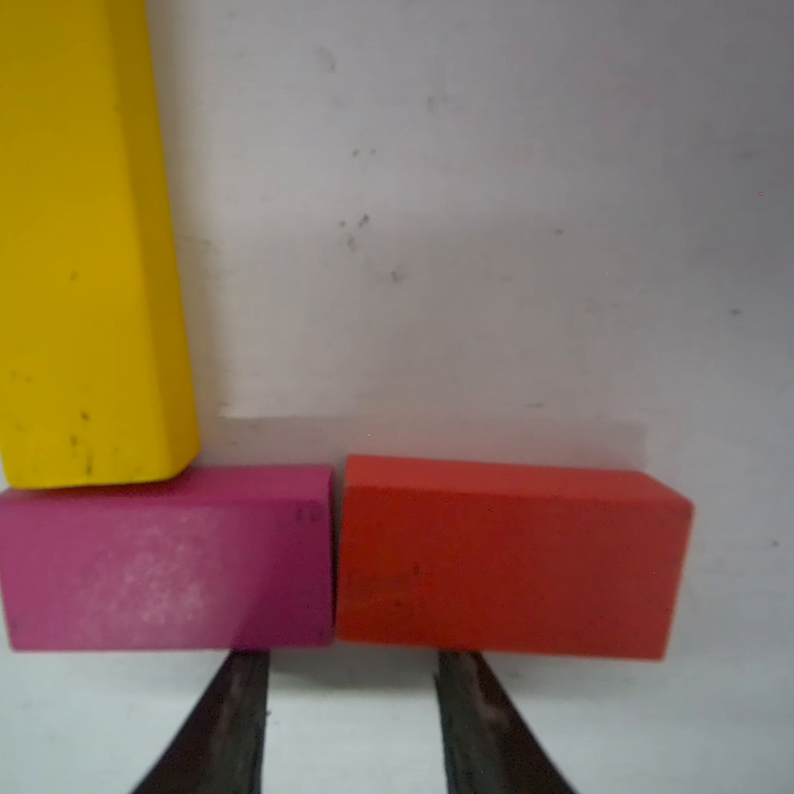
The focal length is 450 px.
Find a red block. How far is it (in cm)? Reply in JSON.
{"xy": [509, 556], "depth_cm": 7.6}
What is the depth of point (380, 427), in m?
0.088
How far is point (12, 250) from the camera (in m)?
0.070
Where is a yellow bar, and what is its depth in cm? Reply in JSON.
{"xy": [67, 240], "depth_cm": 7.0}
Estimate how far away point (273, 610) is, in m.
0.081
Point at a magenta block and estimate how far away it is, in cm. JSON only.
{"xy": [161, 556], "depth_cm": 8.0}
